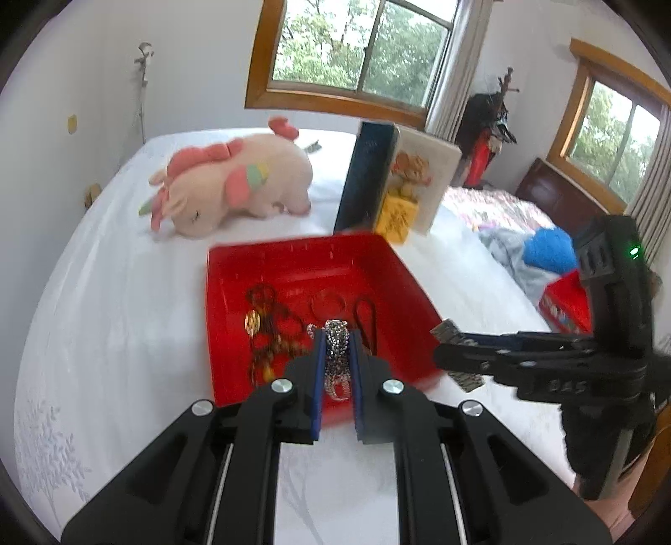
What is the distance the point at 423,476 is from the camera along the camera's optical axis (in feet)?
0.145

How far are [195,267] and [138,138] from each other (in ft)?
5.129

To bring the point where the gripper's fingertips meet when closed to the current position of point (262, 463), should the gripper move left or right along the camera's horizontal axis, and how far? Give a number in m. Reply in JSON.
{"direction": "left", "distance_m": 0.018}

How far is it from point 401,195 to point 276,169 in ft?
0.759

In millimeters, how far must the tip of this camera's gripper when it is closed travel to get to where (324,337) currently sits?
17

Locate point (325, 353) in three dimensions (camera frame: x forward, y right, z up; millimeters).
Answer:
(110, -5, -34)

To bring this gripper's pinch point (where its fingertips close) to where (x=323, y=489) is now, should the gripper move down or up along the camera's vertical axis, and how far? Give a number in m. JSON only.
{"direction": "down", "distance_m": 0.171}

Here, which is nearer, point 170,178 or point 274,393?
point 274,393

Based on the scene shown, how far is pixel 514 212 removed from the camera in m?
1.750

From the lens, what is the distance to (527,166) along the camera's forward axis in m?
1.997

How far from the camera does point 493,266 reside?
0.514 m

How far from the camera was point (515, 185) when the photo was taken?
219.4cm

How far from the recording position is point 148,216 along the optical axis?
0.419 metres

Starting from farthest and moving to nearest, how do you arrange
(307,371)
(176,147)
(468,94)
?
(468,94) → (176,147) → (307,371)

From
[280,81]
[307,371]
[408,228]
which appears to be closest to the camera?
[307,371]

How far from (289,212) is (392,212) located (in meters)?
0.202

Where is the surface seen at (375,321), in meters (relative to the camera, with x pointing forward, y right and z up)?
(0.346, 0.053, -0.061)

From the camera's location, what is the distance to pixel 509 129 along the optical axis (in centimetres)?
189.6

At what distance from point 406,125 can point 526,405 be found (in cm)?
223.7

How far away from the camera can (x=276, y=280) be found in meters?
0.370

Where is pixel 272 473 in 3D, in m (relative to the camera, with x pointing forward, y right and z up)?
(0.049, -0.016, -0.050)

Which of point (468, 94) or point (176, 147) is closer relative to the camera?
point (176, 147)

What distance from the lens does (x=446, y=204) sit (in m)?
1.531

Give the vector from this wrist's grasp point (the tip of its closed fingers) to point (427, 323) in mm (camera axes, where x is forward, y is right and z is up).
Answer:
(172, 113, -24)

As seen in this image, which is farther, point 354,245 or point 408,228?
point 408,228

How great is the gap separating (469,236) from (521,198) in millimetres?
2354

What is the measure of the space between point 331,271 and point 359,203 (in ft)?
0.489
